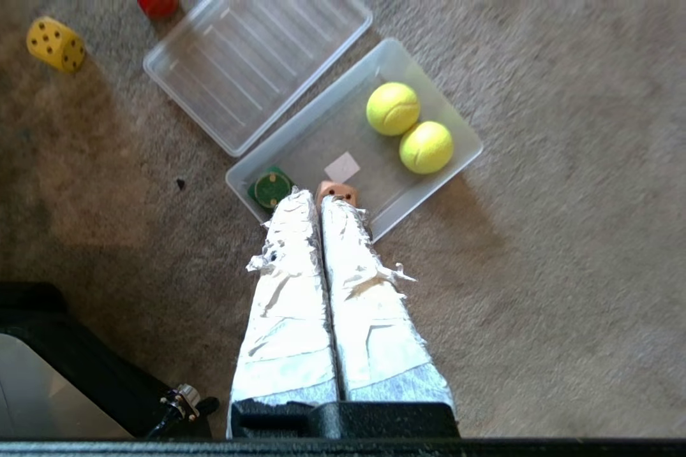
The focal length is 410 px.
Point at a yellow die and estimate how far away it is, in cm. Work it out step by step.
Location: (54, 42)
Opposite edges: (46, 62), (66, 26)
Size in the image = √((66 − 46)² + (62 − 26)²) = 41 px
Physical size ≈ 5.3 cm
Depth = focal length × physical size ÷ size in the image = 410 × 5.3 ÷ 41 = 53.0 cm
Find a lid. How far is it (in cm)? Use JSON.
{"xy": [247, 51], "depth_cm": 55.9}
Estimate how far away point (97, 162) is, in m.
0.570
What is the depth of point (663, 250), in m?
0.574
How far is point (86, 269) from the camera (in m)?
0.574
